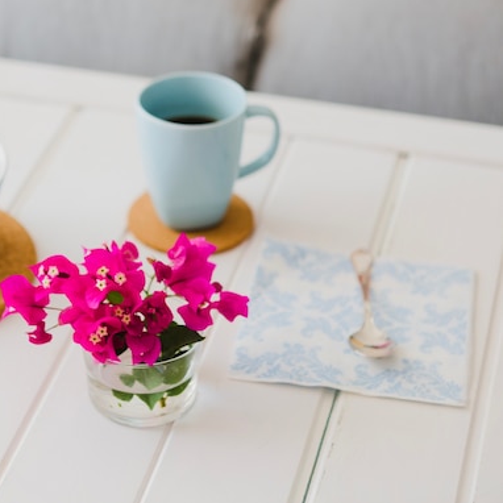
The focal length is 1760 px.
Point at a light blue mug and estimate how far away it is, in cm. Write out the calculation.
Location: (196, 145)
Endpoints: (188, 229), (202, 73)
Size in pixels = sqrt((202 - 188)**2 + (229 - 73)**2) = 157 px
True size ~ 12.4 cm
Depth = focal length * true size / size in pixels = 1760 * 12.4 / 157 = 139.0 cm
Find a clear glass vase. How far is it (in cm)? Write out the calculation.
Location: (144, 389)
Endpoints: (88, 394), (195, 383)
Size in pixels = sqrt((195 - 88)**2 + (394 - 383)**2) = 108 px
True size ~ 7.4 cm
Depth = focal length * true size / size in pixels = 1760 * 7.4 / 108 = 120.6 cm
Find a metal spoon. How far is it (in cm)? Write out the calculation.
Location: (368, 329)
Endpoints: (360, 249), (373, 357)
Size in pixels = sqrt((373 - 360)**2 + (357 - 249)**2) = 109 px
True size ~ 7.9 cm
Depth = focal length * true size / size in pixels = 1760 * 7.9 / 109 = 127.6 cm
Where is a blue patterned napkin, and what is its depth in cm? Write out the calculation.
Location: (333, 311)
Endpoints: (249, 314), (468, 337)
Size in pixels = sqrt((468 - 249)**2 + (337 - 314)**2) = 220 px
True size ~ 16.3 cm
Depth = focal length * true size / size in pixels = 1760 * 16.3 / 220 = 130.4 cm
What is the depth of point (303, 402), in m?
1.240
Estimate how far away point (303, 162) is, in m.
1.488
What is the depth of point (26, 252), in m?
1.387
